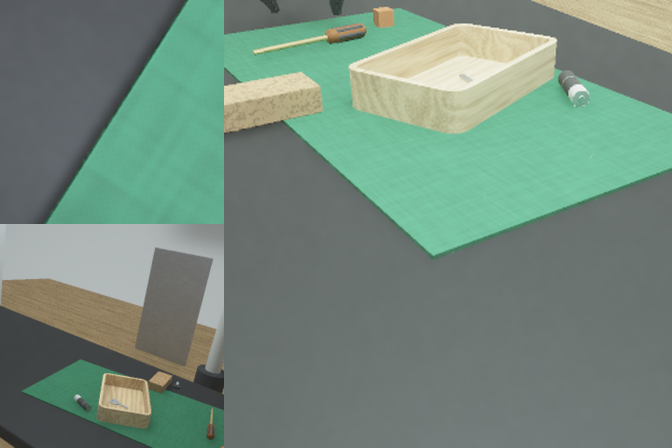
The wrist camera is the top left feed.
how far away is the point at <32, 72> from the camera in this shot
Measure in centimetres. Roughly is fine.

12 centimeters

So how far away from us is the point at <138, 173> in this picture? Measure in centimetres. Roughly is fine.

12 centimeters

Measure the straight-line distance from the point at <138, 173> to the point at <32, 10>. Measure in centimetres. Roughly is fine.

4 centimeters

How far is the point at <155, 26> to the point at <32, 72>? Measure in centimetres. Roughly is fine.

3 centimeters

What is the depth value of the point at <155, 26>? Measure in centimetres. Roughly is fine.

13 centimeters

i need the depth for the point at <32, 10>
Measure in centimetres. Roughly is fine.

12 centimeters

